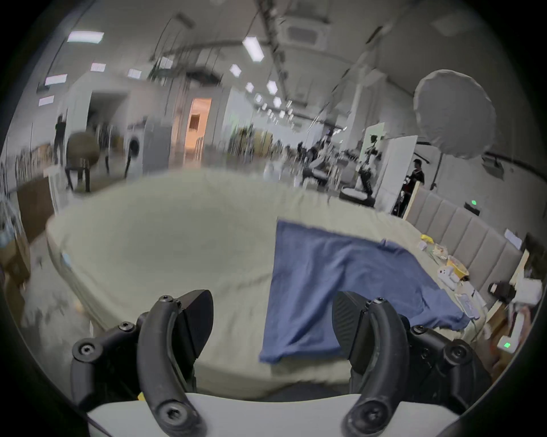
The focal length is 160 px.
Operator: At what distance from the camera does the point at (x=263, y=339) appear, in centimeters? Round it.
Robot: 20 centimeters
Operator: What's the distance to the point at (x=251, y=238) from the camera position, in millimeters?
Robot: 434 millimeters
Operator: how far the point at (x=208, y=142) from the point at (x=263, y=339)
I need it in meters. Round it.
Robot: 7.60 meters
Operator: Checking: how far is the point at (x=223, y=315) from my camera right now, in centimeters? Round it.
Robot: 22 centimeters
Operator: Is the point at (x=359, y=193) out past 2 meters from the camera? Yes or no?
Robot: yes
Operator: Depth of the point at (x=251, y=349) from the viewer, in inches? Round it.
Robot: 7 inches
